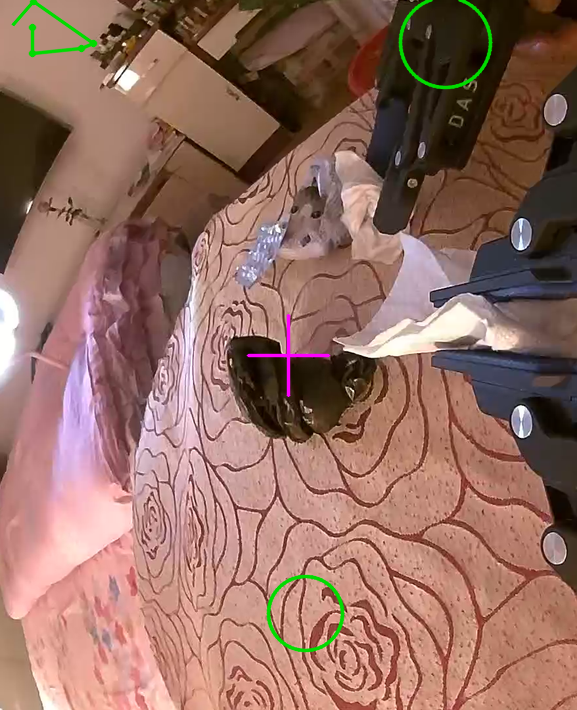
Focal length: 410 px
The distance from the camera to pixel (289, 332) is 26.3cm.
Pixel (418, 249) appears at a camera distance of 13.7cm.
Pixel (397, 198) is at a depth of 18.0cm.
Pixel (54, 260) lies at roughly 201.5cm from the camera.
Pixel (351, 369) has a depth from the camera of 19.3cm.
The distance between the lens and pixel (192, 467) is 30.1cm.
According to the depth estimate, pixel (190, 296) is 39.8cm from the camera.
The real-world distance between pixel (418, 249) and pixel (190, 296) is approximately 29.9cm.
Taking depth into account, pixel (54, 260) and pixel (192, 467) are 222.7cm apart.
